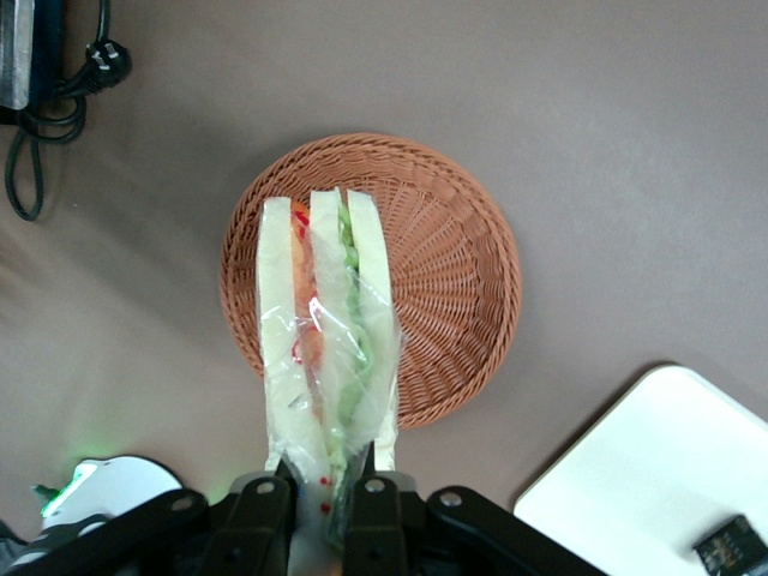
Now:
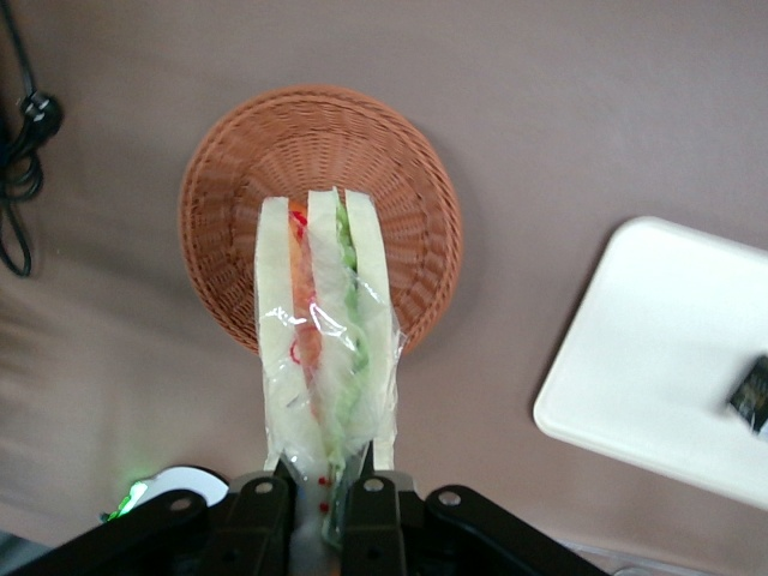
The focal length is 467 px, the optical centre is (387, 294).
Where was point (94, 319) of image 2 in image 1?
[92, 285]
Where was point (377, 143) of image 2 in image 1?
[455, 214]
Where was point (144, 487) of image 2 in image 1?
[93, 468]
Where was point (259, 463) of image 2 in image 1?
[223, 475]
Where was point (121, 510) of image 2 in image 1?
[66, 488]
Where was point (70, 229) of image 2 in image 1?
[96, 187]
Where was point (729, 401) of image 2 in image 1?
[696, 546]
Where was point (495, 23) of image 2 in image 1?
[610, 139]
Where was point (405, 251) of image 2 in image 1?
[445, 324]
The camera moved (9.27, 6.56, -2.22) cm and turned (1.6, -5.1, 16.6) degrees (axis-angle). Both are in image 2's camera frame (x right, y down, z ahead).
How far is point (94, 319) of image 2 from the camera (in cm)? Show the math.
In image 1: (92, 285)
Lens distortion: small
Without the rotation = (92, 285) rotated by (-1.6, 5.1, -16.6) degrees = (157, 373)
Disparity in x = 157 - 94 = 63 px
Pixels from centre = 157 - 387 = -230 px
Depth = (focal length * move right - pixels from centre * move ahead) / disparity = (467 * 9.27 - (-230) * (-2.22)) / 63 = (4329.09 - 510.6) / 63 = 3818.49 / 63 = 60.6 cm
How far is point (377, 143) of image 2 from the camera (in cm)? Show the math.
In image 1: (455, 214)
Lens distortion: small
Without the rotation = (455, 214) rotated by (-1.6, 5.1, -16.6) degrees = (473, 204)
Disparity in x = 473 - 377 = 96 px
Pixels from centre = 473 - 387 = 86 px
Depth = (focal length * move right - pixels from centre * move ahead) / disparity = (467 * 9.27 - 86 * (-2.22)) / 96 = (4329.09 - (-190.92)) / 96 = 4520.01 / 96 = 47.1 cm
